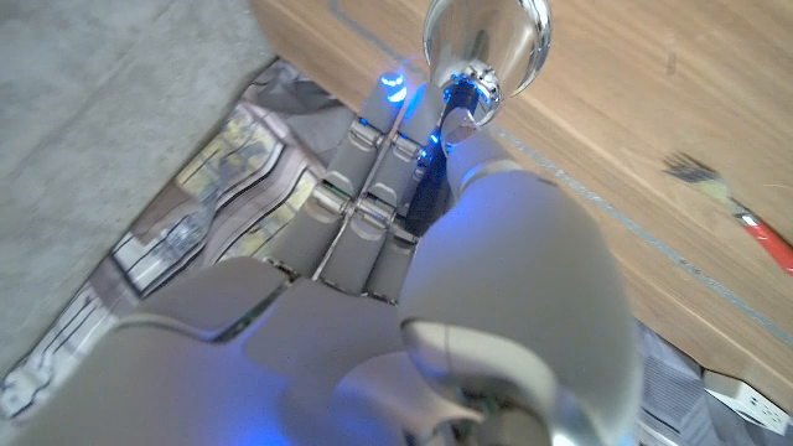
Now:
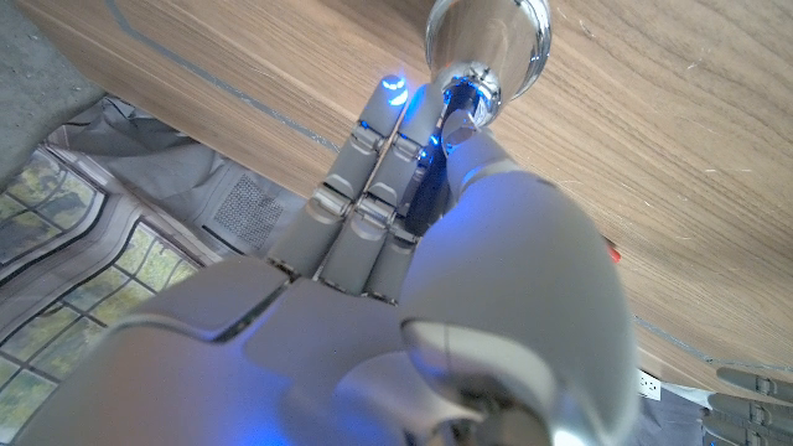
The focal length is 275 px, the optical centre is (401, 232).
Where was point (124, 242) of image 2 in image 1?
[293, 185]
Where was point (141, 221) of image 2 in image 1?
[307, 170]
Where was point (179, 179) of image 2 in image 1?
[329, 136]
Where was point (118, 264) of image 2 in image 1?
[288, 202]
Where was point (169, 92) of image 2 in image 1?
[341, 61]
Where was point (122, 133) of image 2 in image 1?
[290, 93]
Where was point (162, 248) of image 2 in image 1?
hidden
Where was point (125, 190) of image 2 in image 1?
[296, 143]
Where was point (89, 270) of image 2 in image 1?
[272, 204]
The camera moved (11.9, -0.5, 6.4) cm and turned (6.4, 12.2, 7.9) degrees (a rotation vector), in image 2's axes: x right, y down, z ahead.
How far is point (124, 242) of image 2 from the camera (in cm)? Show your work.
Same point in image 1: (293, 185)
Lens distortion: small
With the camera's turn undone = (293, 185) rotated by (-6.4, -12.2, -7.9) degrees = (216, 234)
Shift in x = 216 - 124 = 92 px
Pixels from centre = 216 - 401 = -185 px
Depth = (focal length × move right - pixels from centre × move ahead) / shift = (275 × 11.9 - (-185) × 6.4) / 92 = (3272.5 - (-1184)) / 92 = 4456.5 / 92 = 48.4 cm
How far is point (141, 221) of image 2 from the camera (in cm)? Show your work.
Same point in image 1: (307, 170)
Lens distortion: small
With the camera's turn undone = (307, 170) rotated by (-6.4, -12.2, -7.9) degrees = (231, 216)
Shift in x = 231 - 141 = 90 px
Pixels from centre = 231 - 401 = -170 px
Depth = (focal length × move right - pixels from centre × move ahead) / shift = (275 × 11.9 - (-170) × 6.4) / 90 = (3272.5 - (-1088)) / 90 = 4360.5 / 90 = 48.5 cm
